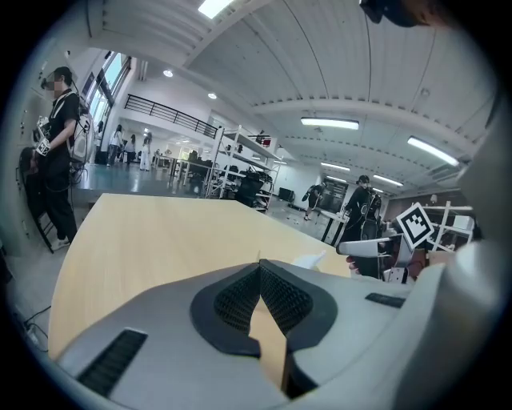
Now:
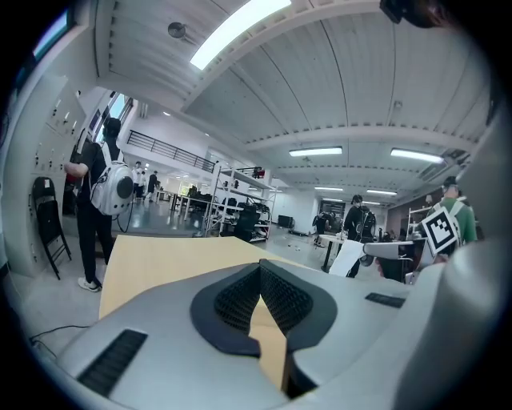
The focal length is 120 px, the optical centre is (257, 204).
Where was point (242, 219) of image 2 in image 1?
[244, 186]
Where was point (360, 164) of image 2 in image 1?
[372, 146]
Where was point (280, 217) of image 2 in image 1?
[281, 189]
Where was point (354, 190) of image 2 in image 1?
[361, 172]
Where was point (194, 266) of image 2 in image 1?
[187, 226]
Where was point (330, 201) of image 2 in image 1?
[334, 180]
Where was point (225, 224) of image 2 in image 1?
[225, 190]
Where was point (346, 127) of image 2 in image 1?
[366, 102]
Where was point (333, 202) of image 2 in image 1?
[336, 181]
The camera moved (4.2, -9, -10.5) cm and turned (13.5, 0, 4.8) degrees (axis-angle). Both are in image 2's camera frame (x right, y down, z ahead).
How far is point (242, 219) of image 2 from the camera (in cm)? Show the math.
Same point in image 1: (244, 186)
Lens distortion: small
Corrected for the turn = (244, 186) rotated by (-13.5, 0, -4.8) degrees = (244, 216)
Shift in y = 216 - 219 = -3 px, too small to triangulate
Depth: about 263.5 cm
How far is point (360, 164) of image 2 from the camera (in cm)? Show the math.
Same point in image 1: (372, 146)
Lens distortion: too large to triangulate
Depth: about 272.7 cm
